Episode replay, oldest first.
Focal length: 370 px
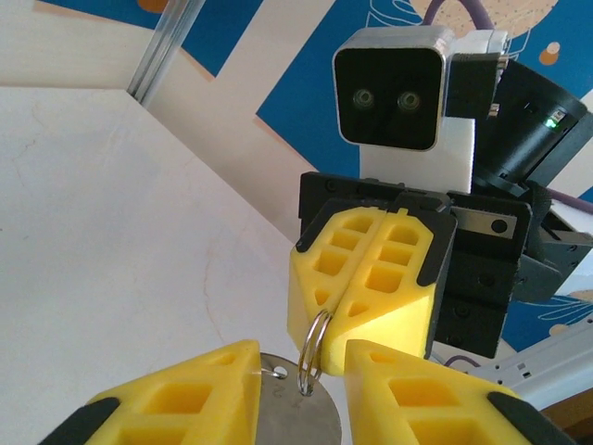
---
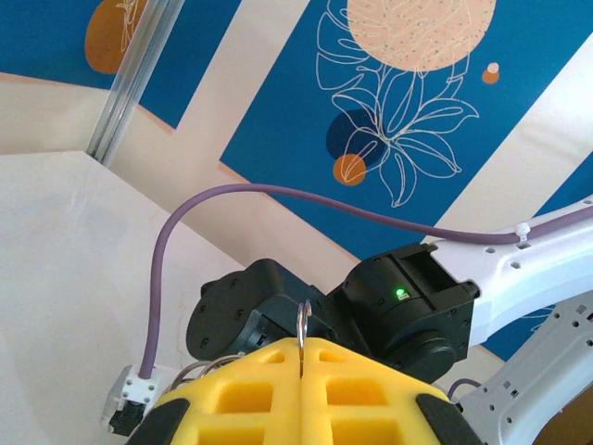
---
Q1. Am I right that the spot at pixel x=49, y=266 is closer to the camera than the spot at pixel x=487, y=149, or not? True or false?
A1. True.

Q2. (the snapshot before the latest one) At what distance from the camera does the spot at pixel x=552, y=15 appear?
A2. 55.9 cm.

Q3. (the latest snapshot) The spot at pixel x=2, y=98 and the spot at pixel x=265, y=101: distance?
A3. 41.0 cm.

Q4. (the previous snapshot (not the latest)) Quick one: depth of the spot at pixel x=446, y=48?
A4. 12.6 cm.

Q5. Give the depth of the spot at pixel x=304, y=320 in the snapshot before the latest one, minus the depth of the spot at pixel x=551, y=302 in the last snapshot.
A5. -15.0 cm.

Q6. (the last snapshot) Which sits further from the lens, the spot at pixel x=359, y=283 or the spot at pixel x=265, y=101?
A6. The spot at pixel x=265, y=101.

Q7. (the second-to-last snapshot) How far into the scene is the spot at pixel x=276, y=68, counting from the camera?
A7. 70.4 cm.

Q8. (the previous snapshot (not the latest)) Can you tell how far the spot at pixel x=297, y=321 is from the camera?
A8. 11.9 cm.

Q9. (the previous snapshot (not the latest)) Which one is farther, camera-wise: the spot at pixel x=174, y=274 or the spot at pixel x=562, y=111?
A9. The spot at pixel x=174, y=274.

